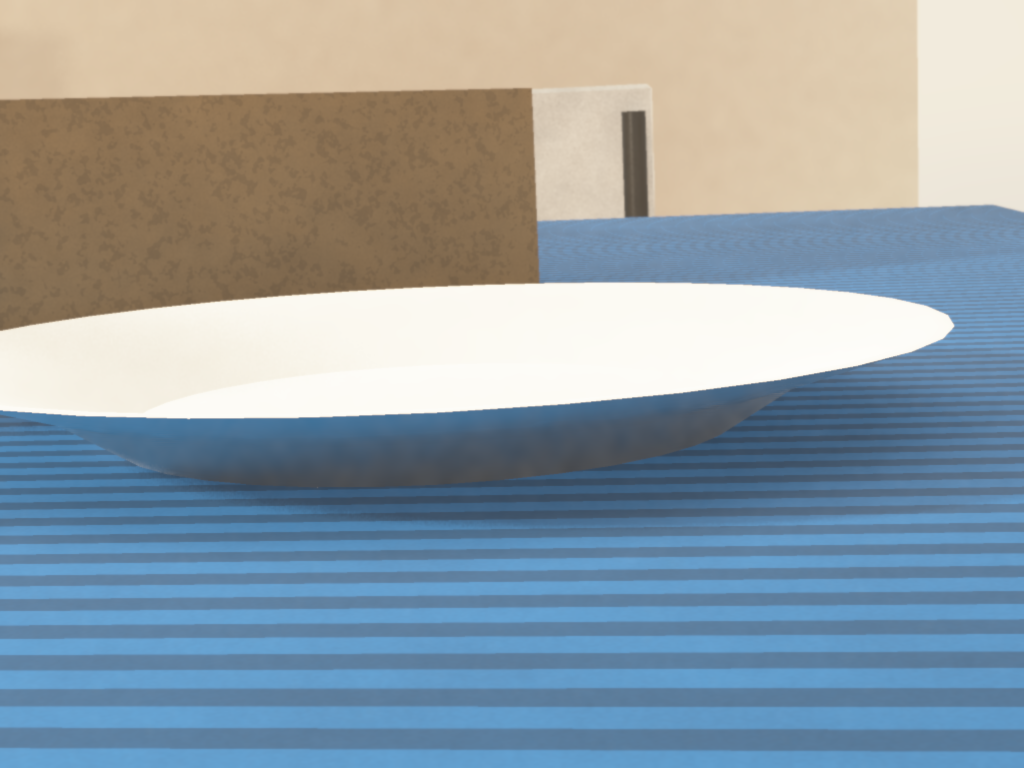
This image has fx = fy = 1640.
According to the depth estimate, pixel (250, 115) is 0.5 metres from the camera.
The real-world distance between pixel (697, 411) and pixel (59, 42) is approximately 4.0 metres.
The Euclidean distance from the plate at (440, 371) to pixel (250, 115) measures 0.2 metres.
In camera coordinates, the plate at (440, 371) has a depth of 0.4 metres.
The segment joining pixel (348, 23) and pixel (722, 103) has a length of 1.4 metres.
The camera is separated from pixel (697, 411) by 0.3 metres.
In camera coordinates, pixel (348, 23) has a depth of 4.4 metres.
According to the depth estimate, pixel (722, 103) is 5.3 metres from the camera.
